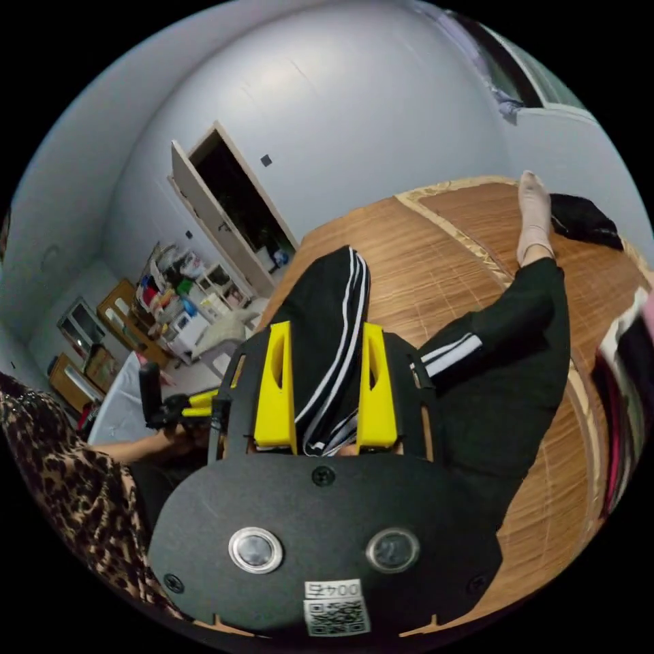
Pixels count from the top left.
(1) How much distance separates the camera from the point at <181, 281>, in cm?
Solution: The distance from the camera to the point at <181, 281> is 263.6 cm.
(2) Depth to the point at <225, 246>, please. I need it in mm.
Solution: From the viewpoint of this photo, the point at <225, 246> is 2647 mm away.
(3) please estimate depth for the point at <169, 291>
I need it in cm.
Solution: The depth of the point at <169, 291> is 255.0 cm.
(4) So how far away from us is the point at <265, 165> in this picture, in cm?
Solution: The range from the camera to the point at <265, 165> is 180.4 cm.
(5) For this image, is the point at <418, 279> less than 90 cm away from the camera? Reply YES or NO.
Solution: YES
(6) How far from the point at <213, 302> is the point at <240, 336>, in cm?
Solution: distance from the point at <240, 336> to the point at <213, 302> is roughly 216.1 cm
